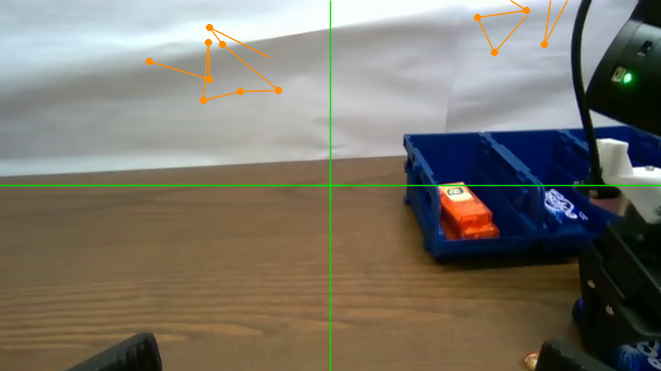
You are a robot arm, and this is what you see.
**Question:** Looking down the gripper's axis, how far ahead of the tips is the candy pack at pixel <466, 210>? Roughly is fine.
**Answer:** Roughly 12 in ahead of the tips.

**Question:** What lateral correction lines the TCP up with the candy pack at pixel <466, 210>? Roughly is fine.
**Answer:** About 4 in right.

